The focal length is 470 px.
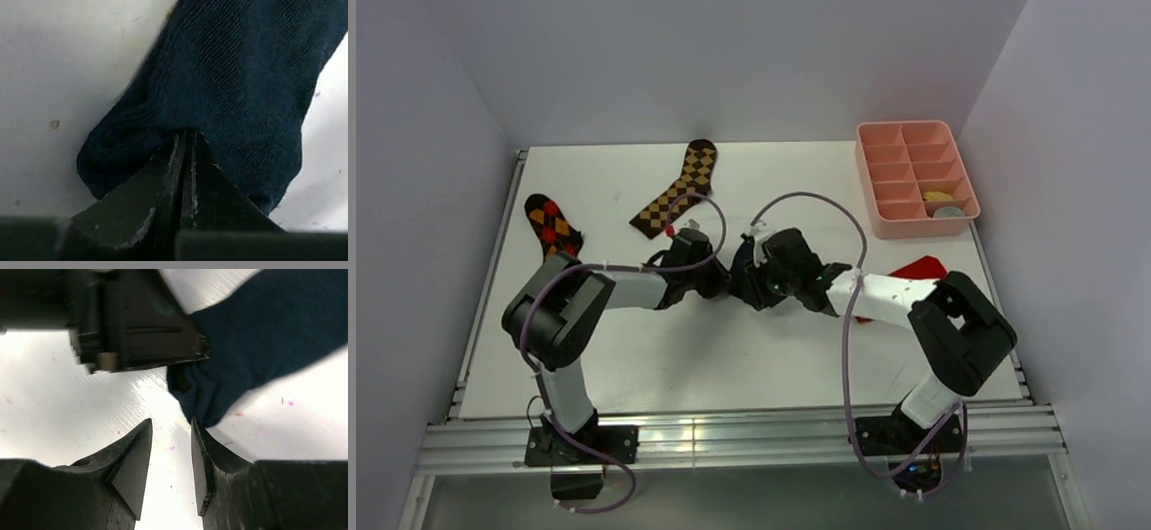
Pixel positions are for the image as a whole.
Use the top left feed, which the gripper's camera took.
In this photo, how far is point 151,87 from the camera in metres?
0.129

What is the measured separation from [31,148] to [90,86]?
22 mm

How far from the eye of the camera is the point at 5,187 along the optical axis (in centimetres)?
12.3

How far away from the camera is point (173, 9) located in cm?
13.1

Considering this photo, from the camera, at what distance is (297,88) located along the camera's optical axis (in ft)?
0.546

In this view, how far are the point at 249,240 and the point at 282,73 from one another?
0.132m

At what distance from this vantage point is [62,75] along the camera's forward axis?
0.389 feet

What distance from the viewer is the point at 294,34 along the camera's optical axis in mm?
154

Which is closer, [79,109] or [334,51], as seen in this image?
[79,109]

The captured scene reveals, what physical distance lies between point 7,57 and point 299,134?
0.110 meters

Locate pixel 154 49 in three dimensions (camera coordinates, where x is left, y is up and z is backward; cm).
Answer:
(0.5, 2.3, -13.3)

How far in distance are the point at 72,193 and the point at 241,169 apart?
0.058 meters

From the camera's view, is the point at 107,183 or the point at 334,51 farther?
the point at 334,51

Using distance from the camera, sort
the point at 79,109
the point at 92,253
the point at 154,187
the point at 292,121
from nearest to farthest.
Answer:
the point at 92,253
the point at 154,187
the point at 79,109
the point at 292,121

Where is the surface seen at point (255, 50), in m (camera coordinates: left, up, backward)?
(-0.026, 0.025, -0.143)

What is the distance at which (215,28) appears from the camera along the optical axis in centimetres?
13.2

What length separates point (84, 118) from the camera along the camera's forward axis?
0.422 ft
